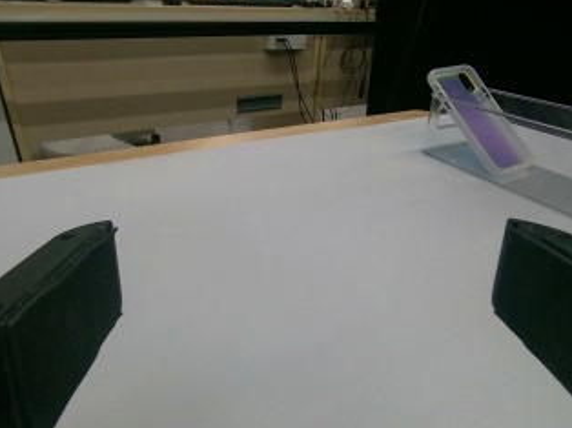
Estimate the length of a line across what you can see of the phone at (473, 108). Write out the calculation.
True size ≈ 15.3 cm
Edge pixels: (445, 67), (517, 173)
Size in pixels = √((517 − 445)² + (173 − 67)²) = 128 px
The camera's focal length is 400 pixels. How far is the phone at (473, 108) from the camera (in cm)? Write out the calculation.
Depth = focal length × true size ÷ size in pixels = 400 × 15.3 ÷ 128 = 47.8 cm
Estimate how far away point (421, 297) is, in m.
0.253
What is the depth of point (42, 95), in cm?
126.0
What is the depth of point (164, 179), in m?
0.402
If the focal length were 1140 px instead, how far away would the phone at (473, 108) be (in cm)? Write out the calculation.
Depth = focal length × true size ÷ size in pixels = 1140 × 15.3 ÷ 128 = 136.3 cm
